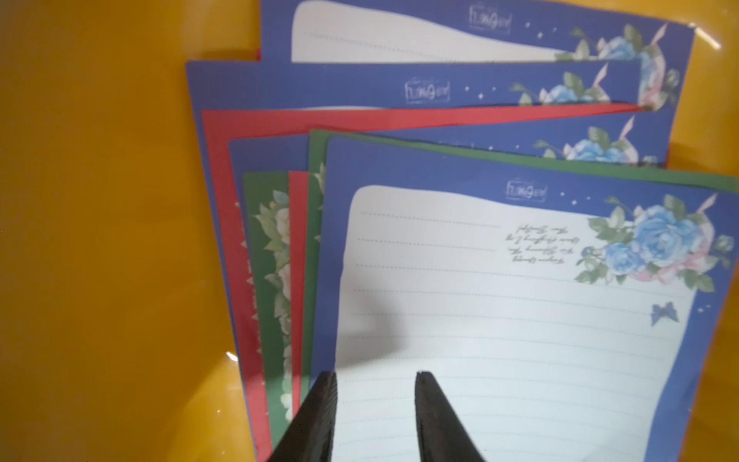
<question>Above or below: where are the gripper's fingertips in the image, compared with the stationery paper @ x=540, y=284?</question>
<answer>The gripper's fingertips appear below the stationery paper @ x=540, y=284 in the image.</answer>
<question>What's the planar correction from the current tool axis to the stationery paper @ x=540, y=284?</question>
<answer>You'd move 2.8 in to the right and 0.8 in up.</answer>
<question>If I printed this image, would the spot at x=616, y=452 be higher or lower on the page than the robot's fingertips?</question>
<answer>The spot at x=616, y=452 is lower in the image.</answer>
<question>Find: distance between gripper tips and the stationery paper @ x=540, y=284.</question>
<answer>Looks like 3.1 in.</answer>
